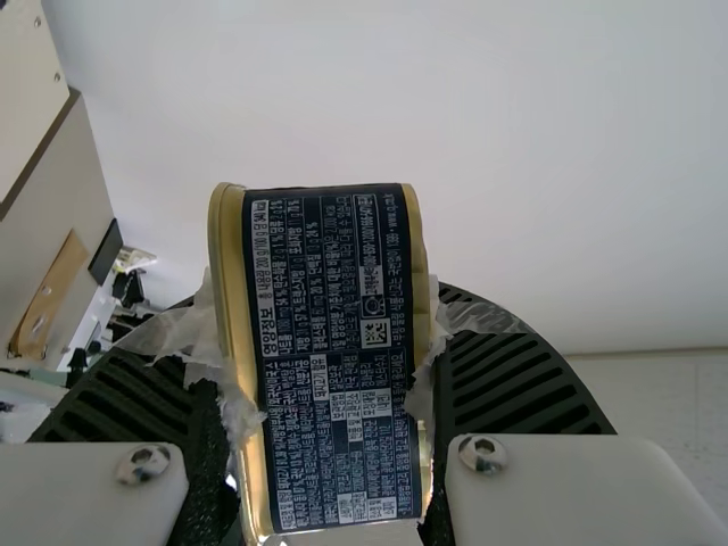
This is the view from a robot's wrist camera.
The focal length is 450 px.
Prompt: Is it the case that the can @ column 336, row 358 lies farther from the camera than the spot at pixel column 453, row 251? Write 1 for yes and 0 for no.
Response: 0

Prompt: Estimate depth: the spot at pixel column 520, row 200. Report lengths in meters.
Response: 0.856 meters

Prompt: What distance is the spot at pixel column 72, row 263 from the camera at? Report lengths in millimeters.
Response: 1274 millimeters

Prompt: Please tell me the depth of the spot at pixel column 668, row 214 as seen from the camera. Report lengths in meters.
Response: 0.853 meters

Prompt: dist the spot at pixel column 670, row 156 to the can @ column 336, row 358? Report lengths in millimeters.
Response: 848 millimeters

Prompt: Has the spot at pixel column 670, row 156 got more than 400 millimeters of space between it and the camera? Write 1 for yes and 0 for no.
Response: 1

